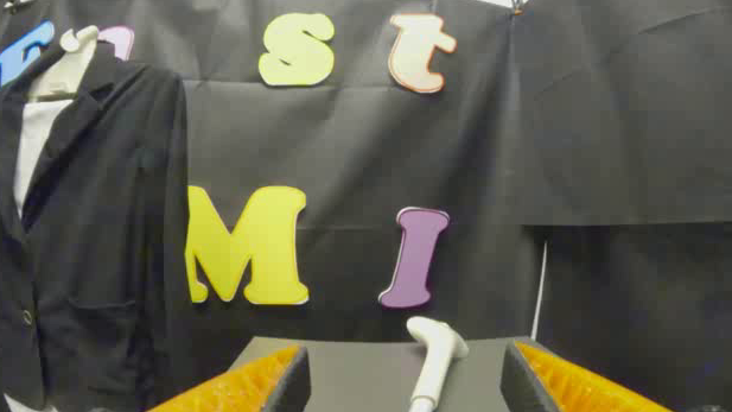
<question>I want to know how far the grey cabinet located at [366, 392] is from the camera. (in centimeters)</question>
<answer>46.1 cm.</answer>
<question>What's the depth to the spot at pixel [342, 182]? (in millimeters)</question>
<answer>927 mm.</answer>
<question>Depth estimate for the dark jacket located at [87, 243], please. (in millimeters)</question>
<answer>398 mm.</answer>
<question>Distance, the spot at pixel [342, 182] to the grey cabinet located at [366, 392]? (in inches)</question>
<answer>23.1 in.</answer>
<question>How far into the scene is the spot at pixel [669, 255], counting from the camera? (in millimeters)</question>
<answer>502 mm.</answer>
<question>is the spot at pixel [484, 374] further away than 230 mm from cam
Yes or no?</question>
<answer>Yes.</answer>
